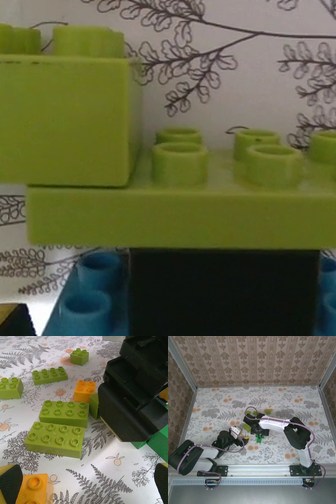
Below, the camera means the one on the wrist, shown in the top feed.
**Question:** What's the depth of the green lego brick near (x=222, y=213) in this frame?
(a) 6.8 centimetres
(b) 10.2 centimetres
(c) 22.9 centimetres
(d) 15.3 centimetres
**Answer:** a

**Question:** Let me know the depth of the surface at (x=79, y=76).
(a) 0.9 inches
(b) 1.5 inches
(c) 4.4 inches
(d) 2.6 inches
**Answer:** d

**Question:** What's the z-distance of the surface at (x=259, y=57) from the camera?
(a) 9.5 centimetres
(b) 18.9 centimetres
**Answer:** a

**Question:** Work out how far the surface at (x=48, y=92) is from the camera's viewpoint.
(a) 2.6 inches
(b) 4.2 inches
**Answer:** a

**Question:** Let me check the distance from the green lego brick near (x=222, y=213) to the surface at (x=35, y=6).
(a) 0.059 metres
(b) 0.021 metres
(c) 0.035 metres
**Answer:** a

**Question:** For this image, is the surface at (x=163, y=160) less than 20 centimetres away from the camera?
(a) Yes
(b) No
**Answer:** a

